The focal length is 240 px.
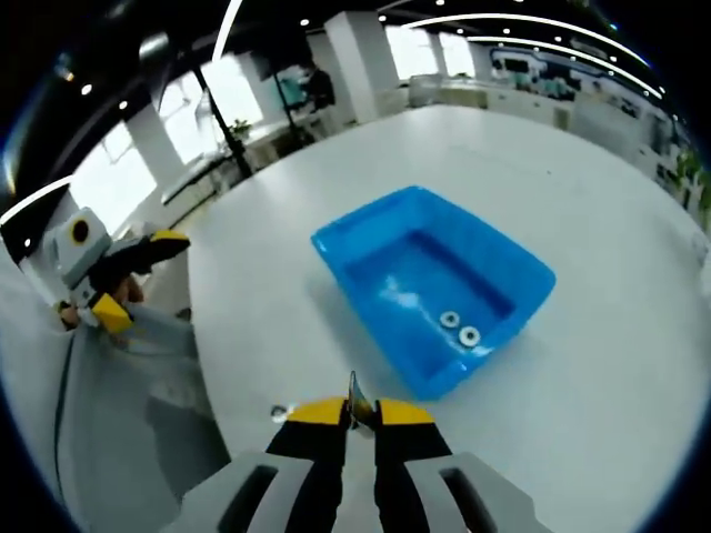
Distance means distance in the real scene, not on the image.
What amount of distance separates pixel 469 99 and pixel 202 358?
10.658ft

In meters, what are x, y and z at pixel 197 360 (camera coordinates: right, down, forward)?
(-0.204, 0.096, 0.236)

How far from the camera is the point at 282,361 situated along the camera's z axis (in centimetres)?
19.2

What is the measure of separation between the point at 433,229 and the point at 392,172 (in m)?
0.21

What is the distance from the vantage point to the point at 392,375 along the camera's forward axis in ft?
0.54

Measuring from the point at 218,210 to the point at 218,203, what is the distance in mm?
69

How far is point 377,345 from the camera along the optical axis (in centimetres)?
18.2

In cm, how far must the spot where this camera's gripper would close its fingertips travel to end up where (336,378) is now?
5.3

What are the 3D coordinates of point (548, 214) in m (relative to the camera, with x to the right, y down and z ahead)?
(0.249, -0.092, 0.227)

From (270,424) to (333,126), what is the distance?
92.83 inches

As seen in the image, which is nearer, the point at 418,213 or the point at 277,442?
the point at 277,442

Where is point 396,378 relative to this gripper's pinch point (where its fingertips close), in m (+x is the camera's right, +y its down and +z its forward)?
(0.023, 0.007, 0.036)

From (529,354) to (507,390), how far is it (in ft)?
0.11

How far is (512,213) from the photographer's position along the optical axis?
24.4 cm

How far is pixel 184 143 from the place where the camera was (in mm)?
2518

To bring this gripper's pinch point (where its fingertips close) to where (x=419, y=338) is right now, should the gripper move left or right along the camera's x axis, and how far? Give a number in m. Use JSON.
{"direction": "right", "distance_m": 0.043}

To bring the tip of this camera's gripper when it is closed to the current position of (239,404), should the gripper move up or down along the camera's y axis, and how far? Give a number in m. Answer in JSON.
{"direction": "down", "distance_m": 0.046}

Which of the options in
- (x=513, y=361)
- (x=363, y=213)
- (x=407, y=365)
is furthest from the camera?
(x=363, y=213)

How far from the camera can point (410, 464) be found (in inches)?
2.00

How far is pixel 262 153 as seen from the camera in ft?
7.28

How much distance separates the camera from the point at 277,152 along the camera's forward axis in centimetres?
223.8

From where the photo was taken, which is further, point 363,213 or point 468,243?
point 363,213

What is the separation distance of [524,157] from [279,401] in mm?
570

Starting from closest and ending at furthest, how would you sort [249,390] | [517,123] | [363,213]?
[249,390] → [363,213] → [517,123]

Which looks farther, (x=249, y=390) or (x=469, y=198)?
(x=469, y=198)

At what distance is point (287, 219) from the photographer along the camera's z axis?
0.36 meters

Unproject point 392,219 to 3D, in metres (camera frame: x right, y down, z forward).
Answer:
(0.035, -0.067, 0.234)
